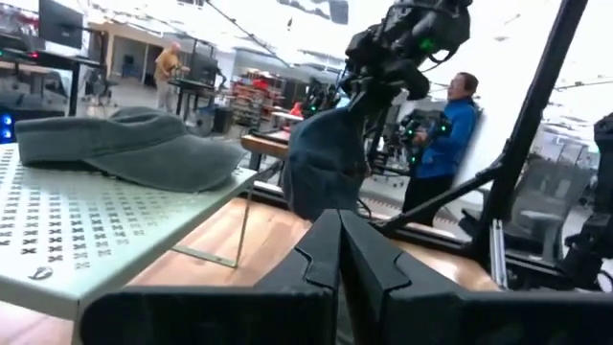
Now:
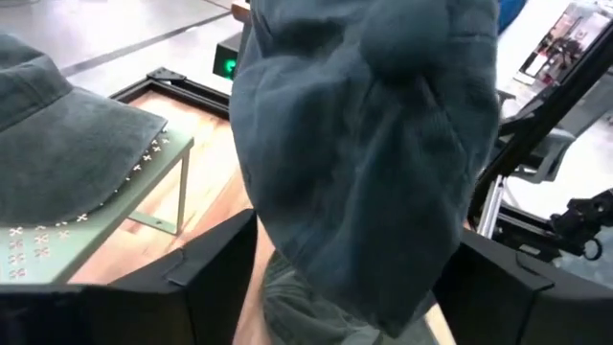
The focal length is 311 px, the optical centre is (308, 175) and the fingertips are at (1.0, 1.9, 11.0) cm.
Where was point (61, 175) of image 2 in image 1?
[198, 165]
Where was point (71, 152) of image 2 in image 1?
[201, 155]
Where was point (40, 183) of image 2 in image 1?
[186, 169]
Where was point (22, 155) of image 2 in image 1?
[176, 154]
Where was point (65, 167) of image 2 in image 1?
[199, 161]
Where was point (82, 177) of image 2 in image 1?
[210, 167]
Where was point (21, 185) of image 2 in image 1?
[177, 169]
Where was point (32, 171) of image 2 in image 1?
[182, 162]
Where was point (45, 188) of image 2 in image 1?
[189, 171]
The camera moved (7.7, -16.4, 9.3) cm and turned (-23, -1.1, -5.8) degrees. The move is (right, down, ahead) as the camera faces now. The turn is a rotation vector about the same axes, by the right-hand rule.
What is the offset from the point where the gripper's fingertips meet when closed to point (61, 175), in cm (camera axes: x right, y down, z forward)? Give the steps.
Match in image 1: (198, 165)
Lens distortion: small
Without the rotation = (198, 165) rotated by (23, 1.1, 5.8) degrees = (202, 19)
Parallax in y = 19 - 175 = -156 px
Pixels from centre = 19 - 175 = -156 px
Depth = (focal length * move down - pixels from centre * move ahead) / parallax = (311 * (-16.4) - (-156) * 9.3) / (-156) = (-5100.4 - (-1450.8)) / (-156) = -3649.6 / (-156) = 23.4 cm
Right of the camera ≈ -18.8 cm
Down from the camera ≈ 0.1 cm
Offset = (right, down, depth) - fingertips = (-18.8, 0.1, 23.4) - (1.0, 1.9, 11.0) = (-19.8, -1.8, 12.4) cm
Would the fingertips close on that exact spot? no
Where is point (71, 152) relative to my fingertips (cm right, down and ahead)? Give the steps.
Match in image 1: (201, 155)
Lens distortion: small
Without the rotation = (201, 155) rotated by (23, 1.1, 5.8) degrees = (205, 7)
Parallax in y = 7 - 152 = -145 px
Pixels from centre = 7 - 175 = -168 px
Depth = (focal length * move down - pixels from centre * move ahead) / parallax = (311 * (-16.4) - (-168) * 9.3) / (-145) = (-5100.4 - (-1562.4)) / (-145) = -3538 / (-145) = 24.4 cm
Right of the camera ≈ -18.9 cm
Down from the camera ≈ -1.8 cm
Offset = (right, down, depth) - fingertips = (-18.9, -1.8, 24.4) - (1.0, 1.9, 11.0) = (-19.9, -3.7, 13.4) cm
Would the fingertips close on that exact spot? no
